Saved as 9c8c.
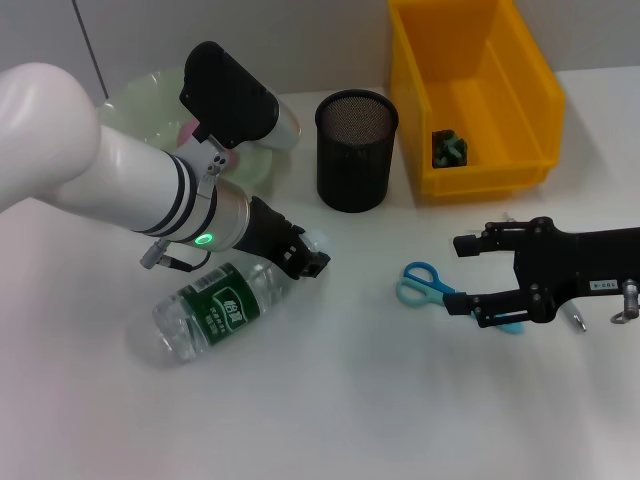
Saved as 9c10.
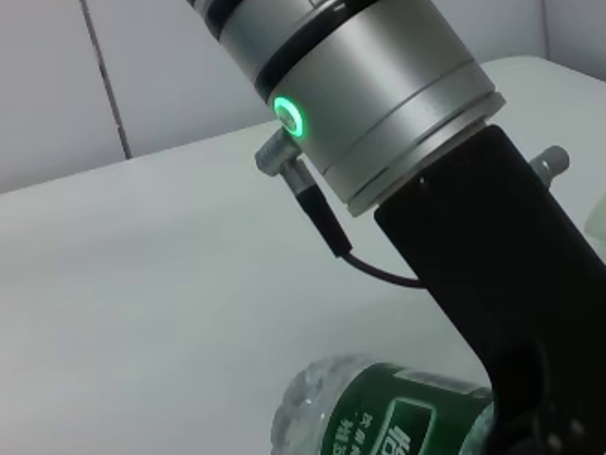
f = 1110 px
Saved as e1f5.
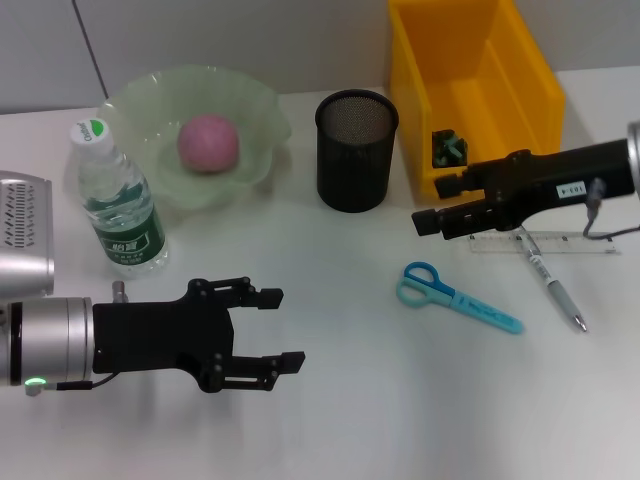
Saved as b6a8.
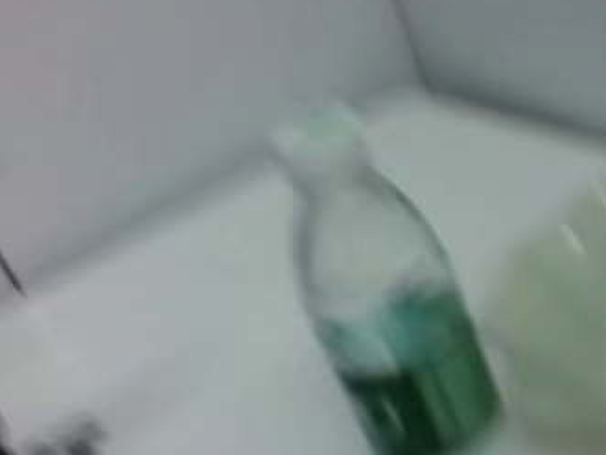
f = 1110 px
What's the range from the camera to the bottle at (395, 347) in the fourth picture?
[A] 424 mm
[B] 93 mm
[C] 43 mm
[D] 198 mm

[A] 424 mm

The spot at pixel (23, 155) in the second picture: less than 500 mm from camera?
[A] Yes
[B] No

[B] No

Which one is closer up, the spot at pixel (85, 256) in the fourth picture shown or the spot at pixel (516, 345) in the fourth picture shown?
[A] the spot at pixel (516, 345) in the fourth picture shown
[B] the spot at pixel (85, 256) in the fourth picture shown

[A] the spot at pixel (516, 345) in the fourth picture shown

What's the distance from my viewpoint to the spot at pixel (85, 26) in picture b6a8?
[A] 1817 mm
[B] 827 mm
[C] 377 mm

[B] 827 mm

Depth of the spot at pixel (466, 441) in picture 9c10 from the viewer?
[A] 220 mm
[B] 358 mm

[B] 358 mm

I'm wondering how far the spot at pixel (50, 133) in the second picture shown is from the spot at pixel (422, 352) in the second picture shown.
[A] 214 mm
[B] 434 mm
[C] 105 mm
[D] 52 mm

[B] 434 mm

